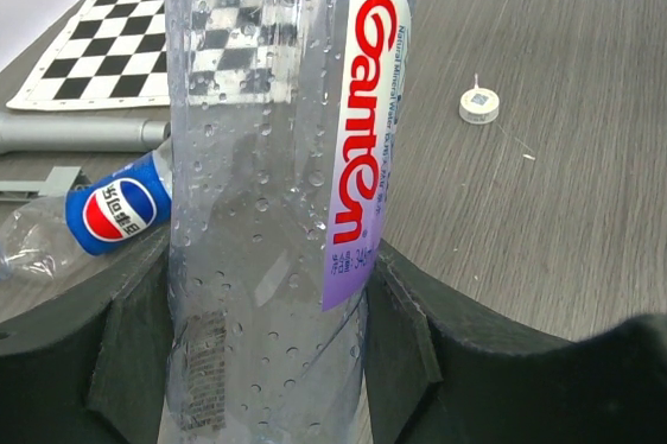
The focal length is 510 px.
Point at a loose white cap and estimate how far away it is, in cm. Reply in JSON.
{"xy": [480, 106], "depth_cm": 40.7}
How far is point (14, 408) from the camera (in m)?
0.054
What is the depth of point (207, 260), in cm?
10.5
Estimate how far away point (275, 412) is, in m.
0.112
